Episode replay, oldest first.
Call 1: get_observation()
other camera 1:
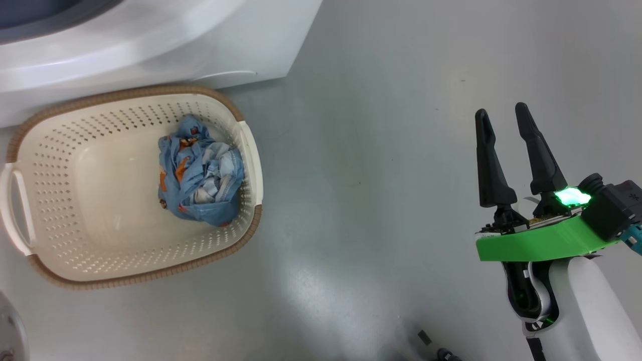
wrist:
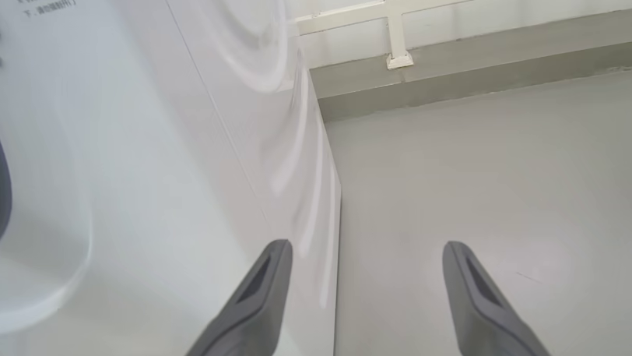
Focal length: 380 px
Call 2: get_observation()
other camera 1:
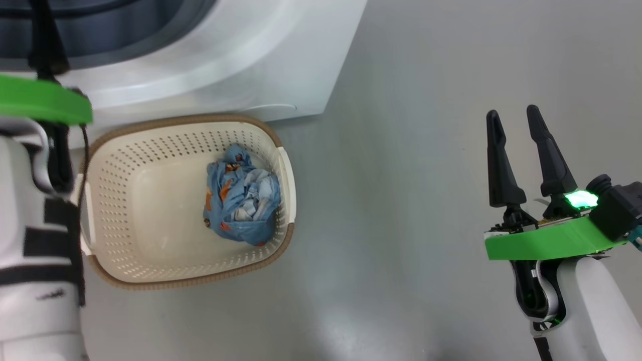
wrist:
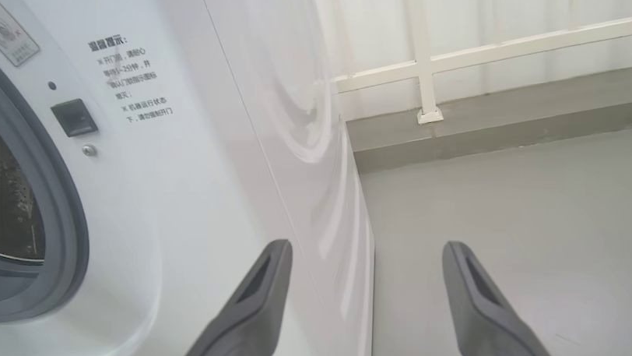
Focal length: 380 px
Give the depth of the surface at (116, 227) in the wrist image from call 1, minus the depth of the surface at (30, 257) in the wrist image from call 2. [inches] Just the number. -7
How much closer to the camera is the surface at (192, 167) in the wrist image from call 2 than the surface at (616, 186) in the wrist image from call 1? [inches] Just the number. 14
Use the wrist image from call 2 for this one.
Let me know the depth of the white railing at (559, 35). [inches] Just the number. 39
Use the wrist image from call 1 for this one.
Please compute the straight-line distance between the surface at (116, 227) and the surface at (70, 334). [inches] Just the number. 7
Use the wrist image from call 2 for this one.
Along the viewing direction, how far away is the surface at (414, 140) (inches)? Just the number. 41
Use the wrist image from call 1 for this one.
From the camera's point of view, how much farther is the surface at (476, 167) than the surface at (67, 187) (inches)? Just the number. 18
